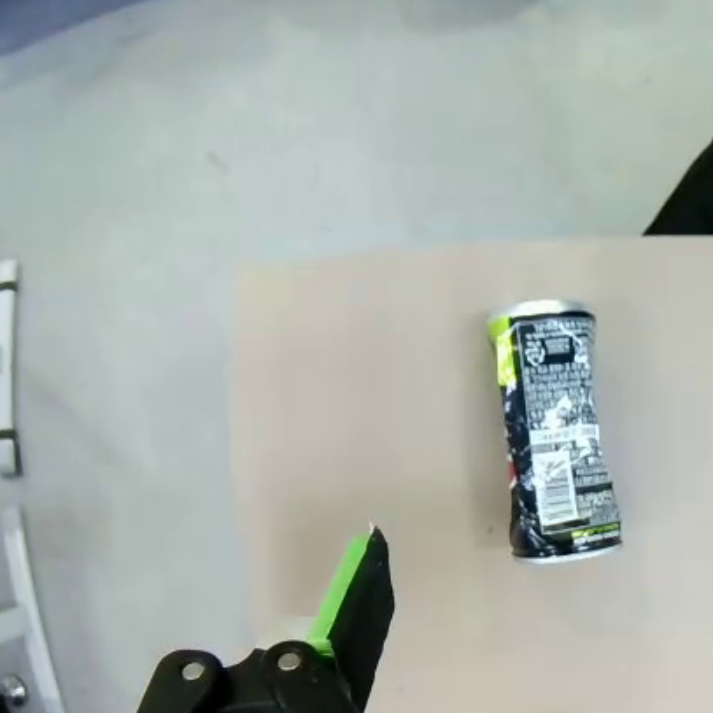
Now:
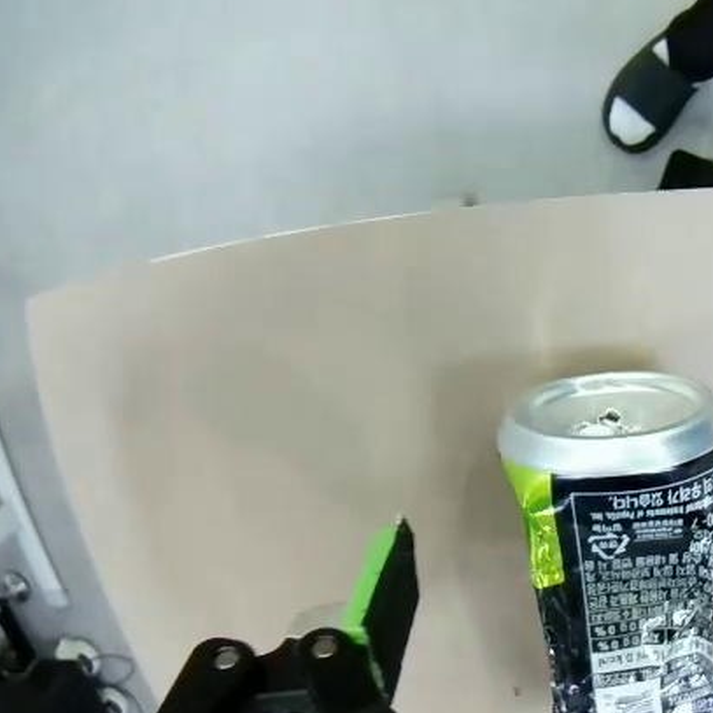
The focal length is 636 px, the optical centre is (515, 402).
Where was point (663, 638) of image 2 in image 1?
[567, 422]
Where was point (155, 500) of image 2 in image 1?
[288, 387]
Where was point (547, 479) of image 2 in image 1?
[507, 320]
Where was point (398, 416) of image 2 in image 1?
[435, 343]
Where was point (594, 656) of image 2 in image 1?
[533, 434]
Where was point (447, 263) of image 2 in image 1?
[465, 269]
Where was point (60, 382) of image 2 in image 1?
[245, 316]
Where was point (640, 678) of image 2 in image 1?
[557, 449]
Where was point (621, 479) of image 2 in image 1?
[538, 316]
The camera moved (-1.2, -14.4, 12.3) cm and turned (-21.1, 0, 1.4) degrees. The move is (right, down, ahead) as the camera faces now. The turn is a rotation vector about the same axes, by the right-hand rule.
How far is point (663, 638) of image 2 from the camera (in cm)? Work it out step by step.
Match in image 1: (567, 422)
Lens distortion: too large to triangulate
Depth by eye ~ 13.5 cm
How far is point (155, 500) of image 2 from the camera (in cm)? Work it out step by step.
Match in image 1: (288, 387)
Lens distortion: too large to triangulate
Depth by eye ~ 16.3 cm
